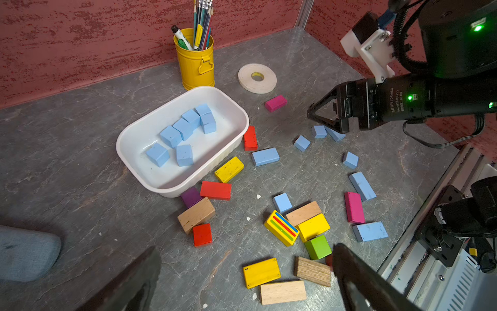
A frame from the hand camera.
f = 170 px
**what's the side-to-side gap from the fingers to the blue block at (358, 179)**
10.2 inches to the right.

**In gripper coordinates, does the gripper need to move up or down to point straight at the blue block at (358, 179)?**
Down.

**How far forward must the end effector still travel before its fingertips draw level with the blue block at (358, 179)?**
10.8 inches.

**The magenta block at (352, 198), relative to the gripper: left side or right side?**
Right.

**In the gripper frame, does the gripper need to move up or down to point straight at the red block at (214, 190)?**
Down.

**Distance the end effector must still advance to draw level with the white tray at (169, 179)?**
9.3 inches.

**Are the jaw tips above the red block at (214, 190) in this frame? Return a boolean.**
False.

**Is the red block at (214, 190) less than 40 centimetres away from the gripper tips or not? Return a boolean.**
True

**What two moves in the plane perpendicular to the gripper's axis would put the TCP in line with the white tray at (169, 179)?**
6.2 inches to the left; 4.7 inches down.

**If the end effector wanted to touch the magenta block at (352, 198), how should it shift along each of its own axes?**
9.2 inches to the right; 6.5 inches down; 9.3 inches forward.

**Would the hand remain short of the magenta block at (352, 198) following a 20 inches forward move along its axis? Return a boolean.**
False

